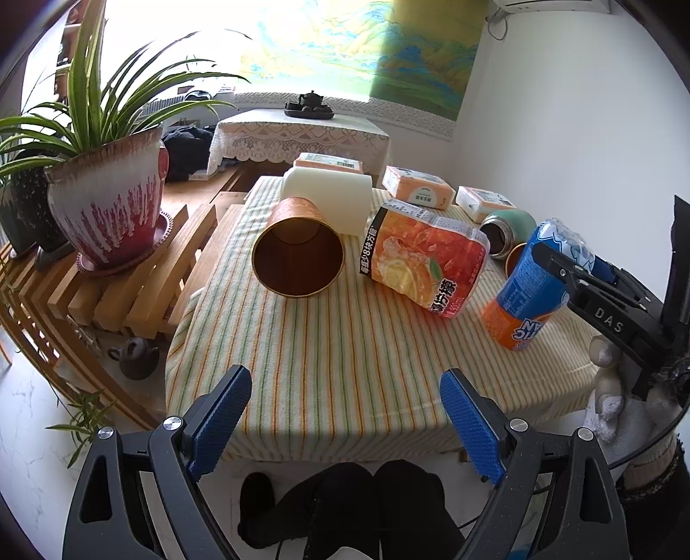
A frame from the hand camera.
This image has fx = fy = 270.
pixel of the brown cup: <297, 254>
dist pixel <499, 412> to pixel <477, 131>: 1.85 m
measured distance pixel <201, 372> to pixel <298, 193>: 0.19 m
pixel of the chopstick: not in view
